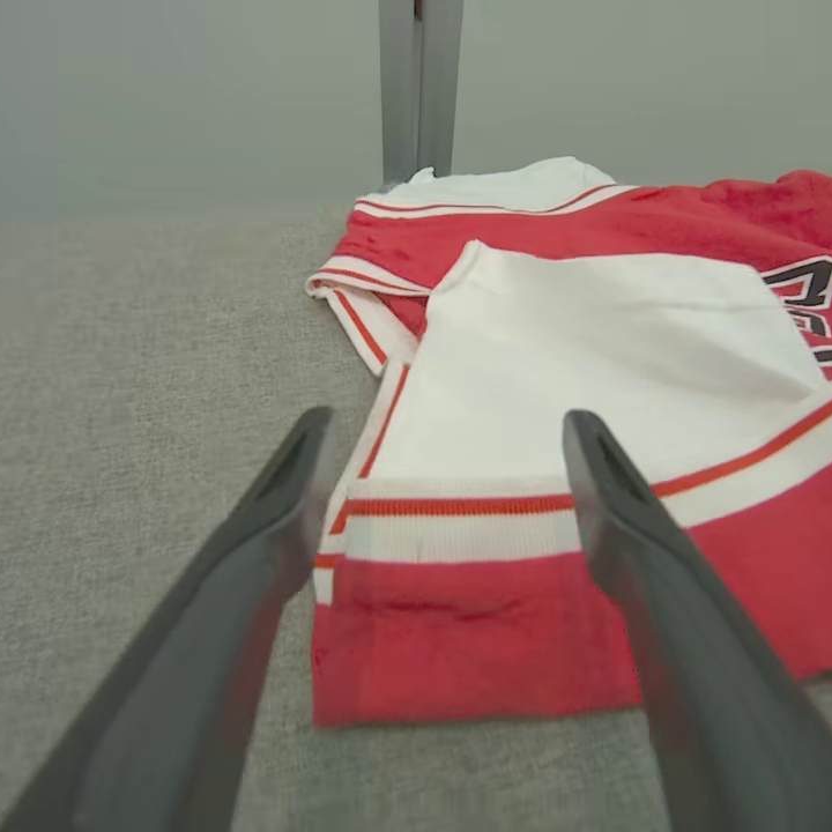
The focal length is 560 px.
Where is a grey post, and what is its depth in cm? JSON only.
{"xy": [406, 81], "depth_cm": 54.2}
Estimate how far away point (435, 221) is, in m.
0.264
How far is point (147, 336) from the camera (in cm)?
20.6
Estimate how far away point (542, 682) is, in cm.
12.6
